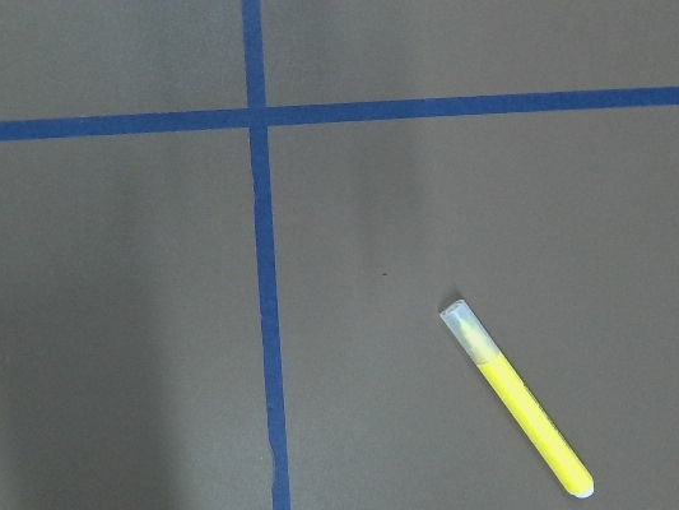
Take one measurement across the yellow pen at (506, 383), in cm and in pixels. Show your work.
True size ≈ 14.0 cm
Opposite edges: (449, 304), (588, 496)
Apparent size = √((588 - 449)² + (496 - 304)²) = 237 px
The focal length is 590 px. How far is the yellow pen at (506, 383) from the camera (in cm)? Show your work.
Distance = focal length × true size / apparent size = 590 × 14.0 / 237 = 34.9 cm
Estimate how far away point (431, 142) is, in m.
0.33
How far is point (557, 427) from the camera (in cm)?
34.3
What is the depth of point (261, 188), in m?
0.33
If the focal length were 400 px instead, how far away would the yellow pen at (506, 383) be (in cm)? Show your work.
Distance = focal length × true size / apparent size = 400 × 14.0 / 237 = 23.6 cm
